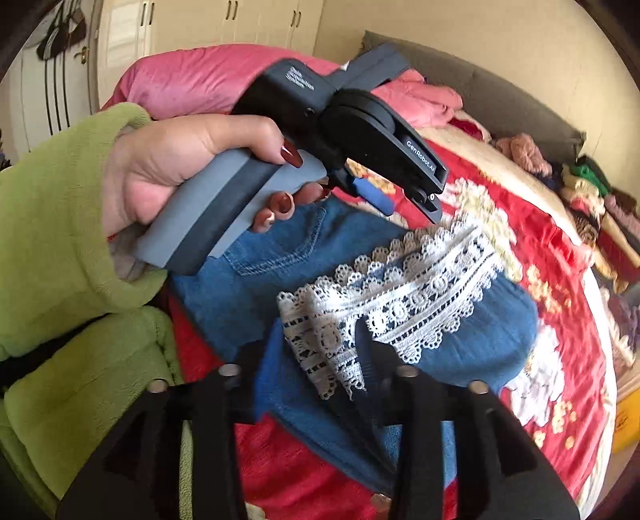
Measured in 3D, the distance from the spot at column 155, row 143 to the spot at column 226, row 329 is 11.6 cm.
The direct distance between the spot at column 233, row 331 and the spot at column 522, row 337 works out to 24.0 cm.
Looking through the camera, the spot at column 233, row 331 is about 14.7 cm away.
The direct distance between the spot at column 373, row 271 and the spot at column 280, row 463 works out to 15.4 cm.
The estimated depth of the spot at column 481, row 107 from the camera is 130.7 cm.
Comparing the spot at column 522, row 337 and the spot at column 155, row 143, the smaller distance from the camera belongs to the spot at column 155, row 143.
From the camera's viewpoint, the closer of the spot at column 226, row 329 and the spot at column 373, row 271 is the spot at column 226, row 329.
